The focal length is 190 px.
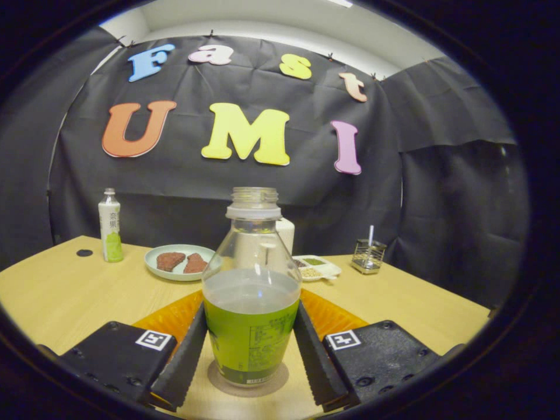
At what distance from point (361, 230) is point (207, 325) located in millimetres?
886

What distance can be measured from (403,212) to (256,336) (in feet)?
3.71

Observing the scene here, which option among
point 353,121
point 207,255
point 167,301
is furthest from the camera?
point 353,121

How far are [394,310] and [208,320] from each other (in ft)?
1.31

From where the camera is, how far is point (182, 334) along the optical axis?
0.07 m

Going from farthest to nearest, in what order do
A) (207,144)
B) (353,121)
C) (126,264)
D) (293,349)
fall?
(353,121) → (207,144) → (126,264) → (293,349)

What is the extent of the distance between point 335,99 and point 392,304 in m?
1.03

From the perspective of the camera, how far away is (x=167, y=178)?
558mm

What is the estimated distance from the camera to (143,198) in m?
0.53

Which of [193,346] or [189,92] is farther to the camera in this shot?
[189,92]

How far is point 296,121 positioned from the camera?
0.72 meters

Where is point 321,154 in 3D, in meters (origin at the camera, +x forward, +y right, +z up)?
(0.765, 0.185, 0.270)

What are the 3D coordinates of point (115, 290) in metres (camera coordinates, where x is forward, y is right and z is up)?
(0.224, -0.314, -0.183)

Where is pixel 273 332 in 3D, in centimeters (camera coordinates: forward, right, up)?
(8.9, -0.1, -8.3)

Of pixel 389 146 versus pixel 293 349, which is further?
pixel 389 146

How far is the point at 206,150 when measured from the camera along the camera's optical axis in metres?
0.60

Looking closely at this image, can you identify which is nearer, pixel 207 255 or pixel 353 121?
pixel 207 255

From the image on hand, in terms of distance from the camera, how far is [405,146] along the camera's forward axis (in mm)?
894

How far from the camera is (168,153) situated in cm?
55.3

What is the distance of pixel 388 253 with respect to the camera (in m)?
0.94

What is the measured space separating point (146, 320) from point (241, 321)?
5.8cm

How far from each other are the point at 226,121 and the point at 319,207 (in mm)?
540

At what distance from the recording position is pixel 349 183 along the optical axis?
82.2 cm
